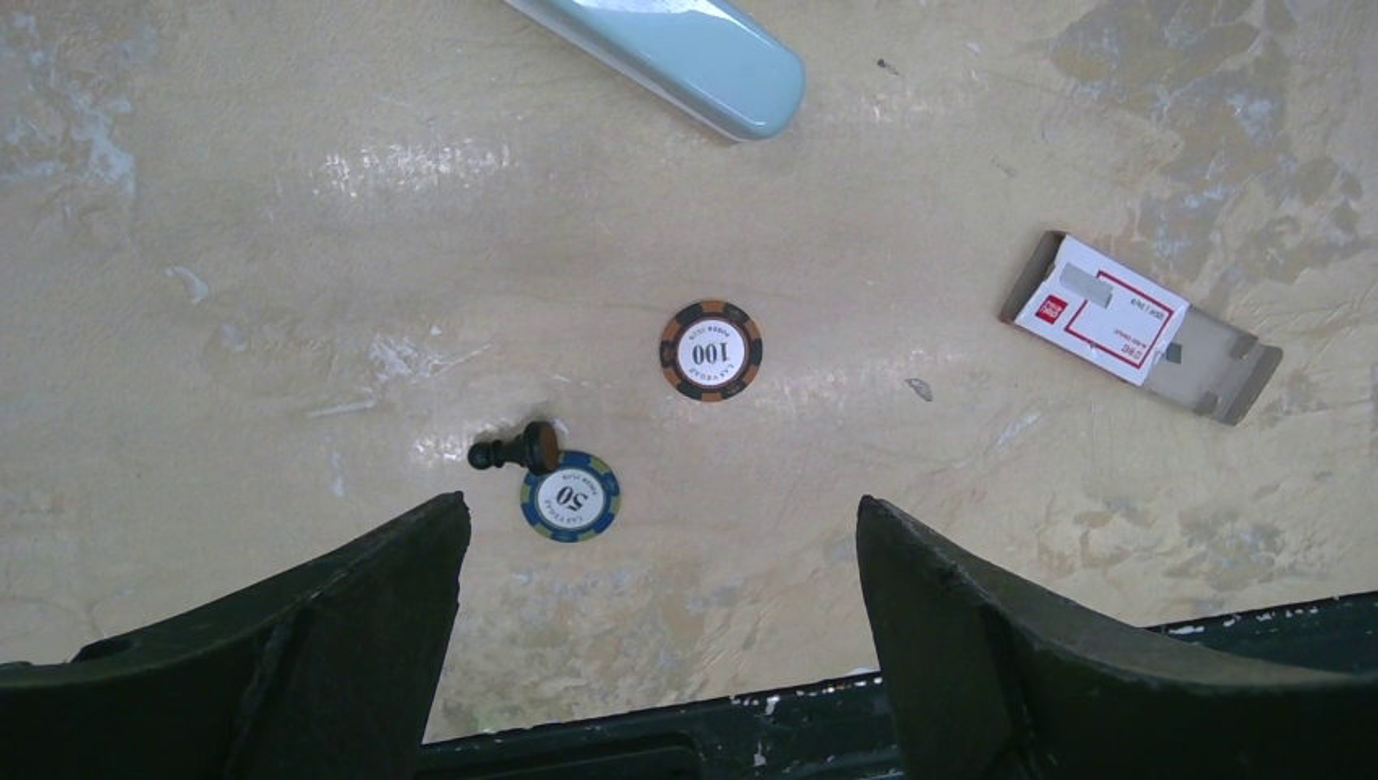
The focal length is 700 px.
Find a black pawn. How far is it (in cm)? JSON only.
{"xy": [533, 450], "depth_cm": 25.8}
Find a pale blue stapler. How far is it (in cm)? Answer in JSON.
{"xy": [691, 47], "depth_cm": 20.2}
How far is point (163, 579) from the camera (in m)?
0.272
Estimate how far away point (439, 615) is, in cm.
13.0
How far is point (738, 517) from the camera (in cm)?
29.7
